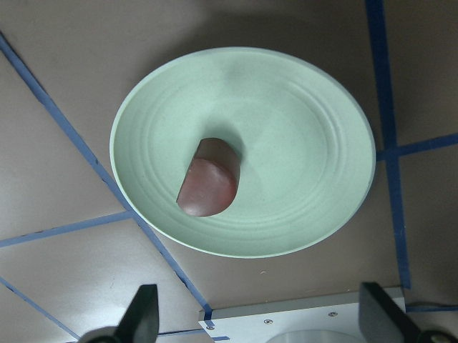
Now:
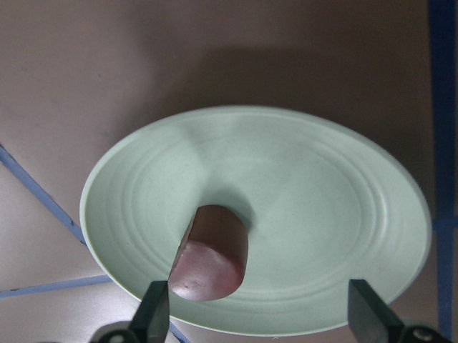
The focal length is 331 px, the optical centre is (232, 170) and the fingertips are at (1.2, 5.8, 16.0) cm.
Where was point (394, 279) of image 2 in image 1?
[353, 199]
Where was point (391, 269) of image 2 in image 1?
[350, 191]
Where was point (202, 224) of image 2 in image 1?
[205, 149]
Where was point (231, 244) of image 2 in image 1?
[227, 162]
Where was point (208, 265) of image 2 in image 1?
[209, 179]
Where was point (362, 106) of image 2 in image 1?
[322, 54]
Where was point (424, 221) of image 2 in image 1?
[371, 147]
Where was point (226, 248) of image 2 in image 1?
[223, 164]
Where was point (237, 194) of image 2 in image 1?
[231, 129]
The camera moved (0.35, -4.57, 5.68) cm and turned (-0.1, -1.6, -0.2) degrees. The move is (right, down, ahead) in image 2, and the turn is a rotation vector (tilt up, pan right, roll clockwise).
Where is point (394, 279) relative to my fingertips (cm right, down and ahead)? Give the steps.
Same point in image 1: (353, 199)
Lens distortion: small
Corrected for the turn = (353, 199) rotated by (0.1, 1.6, 0.2) degrees = (363, 199)
Disparity in y = 199 - 279 = -80 px
Pixels from centre = 199 - 170 = 29 px
Depth = (focal length * move down - pixels from centre * move ahead) / disparity = (331 * (-4.57) - 29 * 5.68) / (-80) = (-1512.67 - 164.72) / (-80) = -1677.39 / (-80) = 21.0 cm
Right of the camera = (x - centre x) * depth / focal length = (394 - 232) * 21.0 / 331 = 10.3 cm
Down from the camera = (y - centre y) * depth / focal length = (279 - 170) * 21.0 / 331 = 6.9 cm
Offset = (right, down, depth) - fingertips = (10.3, 6.9, 21.0) - (1.2, 5.8, 16.0) = (9.1, 1.1, 5.0) cm
Is that point where the fingertips would close? no
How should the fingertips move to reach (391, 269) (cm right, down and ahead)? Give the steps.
Same point in image 1: (350, 191)
Lens distortion: small
Corrected for the turn = (350, 191) rotated by (0.1, 1.6, 0.2) degrees = (360, 191)
Disparity in y = 191 - 269 = -78 px
Pixels from centre = 191 - 170 = 21 px
Depth = (focal length * move down - pixels from centre * move ahead) / disparity = (331 * (-4.57) - 21 * 5.68) / (-78) = (-1512.67 - 119.28) / (-78) = -1631.95 / (-78) = 20.9 cm
Right of the camera = (x - centre x) * depth / focal length = (391 - 232) * 20.9 / 331 = 10.0 cm
Down from the camera = (y - centre y) * depth / focal length = (269 - 170) * 20.9 / 331 = 6.3 cm
Offset = (right, down, depth) - fingertips = (10.0, 6.3, 20.9) - (1.2, 5.8, 16.0) = (8.8, 0.5, 4.9) cm
Is that point where the fingertips would close? no
